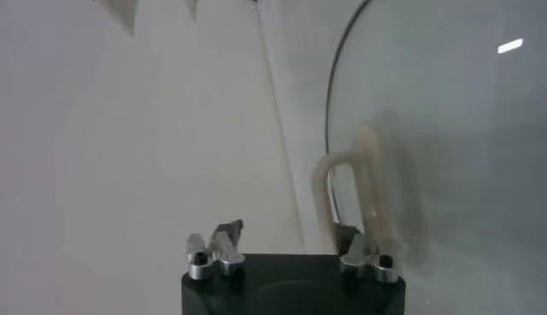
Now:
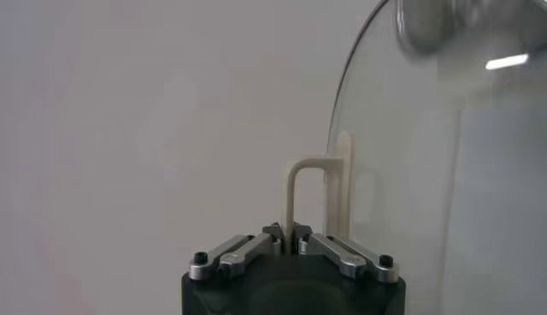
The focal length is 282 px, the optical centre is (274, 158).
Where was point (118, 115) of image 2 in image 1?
out of view
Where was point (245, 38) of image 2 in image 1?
[20, 45]
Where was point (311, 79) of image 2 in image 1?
[110, 75]
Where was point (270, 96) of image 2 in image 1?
[69, 102]
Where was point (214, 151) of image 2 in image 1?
[19, 179]
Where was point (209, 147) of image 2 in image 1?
[11, 176]
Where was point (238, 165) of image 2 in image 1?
[53, 187]
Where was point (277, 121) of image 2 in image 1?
[85, 127]
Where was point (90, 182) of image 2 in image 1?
out of view
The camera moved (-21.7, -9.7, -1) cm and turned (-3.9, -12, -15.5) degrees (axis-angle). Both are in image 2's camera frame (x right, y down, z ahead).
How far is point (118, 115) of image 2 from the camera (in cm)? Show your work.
Match in image 1: out of view, so can't triangulate
Depth ~ 62.7 cm
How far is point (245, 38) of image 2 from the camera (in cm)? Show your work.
Match in image 1: (20, 45)
Lens distortion: small
With the camera's turn undone = (20, 45) rotated by (3.9, 12, 15.5) degrees = (140, -11)
Shift in x = 140 - 245 = -105 px
Pixels from centre = 140 - 274 = -134 px
Depth = (focal length * move right - pixels from centre * move ahead) / shift = (282 * (-21.7) - (-134) * (-1)) / (-105) = (-6119.4 - 134) / (-105) = -6253.4 / (-105) = 59.6 cm
